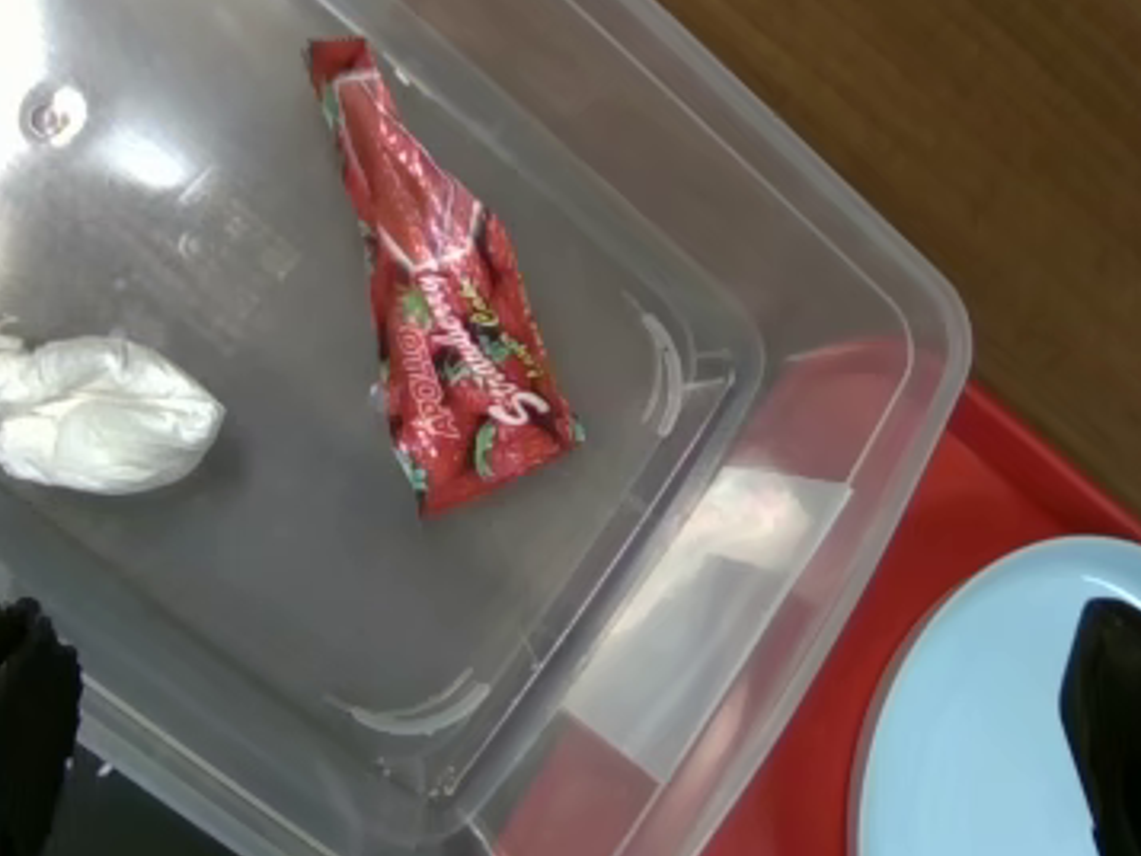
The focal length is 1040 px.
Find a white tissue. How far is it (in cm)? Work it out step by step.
Location: (103, 416)
Edges: (33, 479), (42, 345)
Size in the image = √((42 - 33)² + (479 - 345)²) = 134 px
Physical size ≈ 3.2 cm
Distance from the camera = focal length × physical size / size in the image = 1040 × 3.2 / 134 = 24.8 cm
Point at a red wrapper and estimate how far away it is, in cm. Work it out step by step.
Location: (481, 413)
Edges: (335, 38), (504, 483)
Size in the image = √((504 - 335)² + (483 - 38)²) = 476 px
Physical size ≈ 13.6 cm
Distance from the camera = focal length × physical size / size in the image = 1040 × 13.6 / 476 = 29.7 cm
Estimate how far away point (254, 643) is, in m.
0.28
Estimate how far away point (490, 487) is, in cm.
29.5
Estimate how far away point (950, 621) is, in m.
0.34
